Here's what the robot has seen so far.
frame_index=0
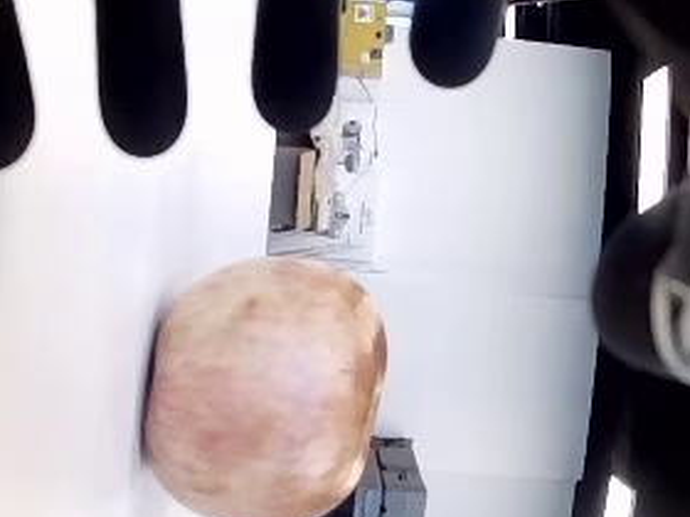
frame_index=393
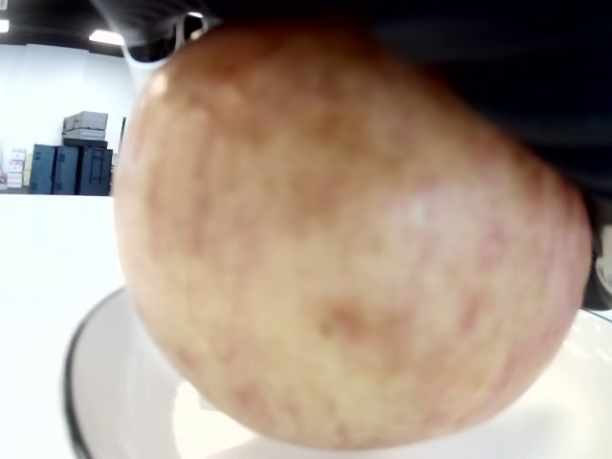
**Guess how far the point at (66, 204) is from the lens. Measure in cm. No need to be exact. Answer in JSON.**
{"answer_cm": 49}

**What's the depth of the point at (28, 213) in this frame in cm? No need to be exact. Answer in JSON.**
{"answer_cm": 40}

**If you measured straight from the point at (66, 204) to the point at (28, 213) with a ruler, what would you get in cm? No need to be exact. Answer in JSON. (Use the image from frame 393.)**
{"answer_cm": 10}

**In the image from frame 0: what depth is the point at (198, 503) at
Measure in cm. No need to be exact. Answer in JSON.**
{"answer_cm": 29}

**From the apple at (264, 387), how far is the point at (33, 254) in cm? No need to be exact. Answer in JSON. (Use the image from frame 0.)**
{"answer_cm": 10}

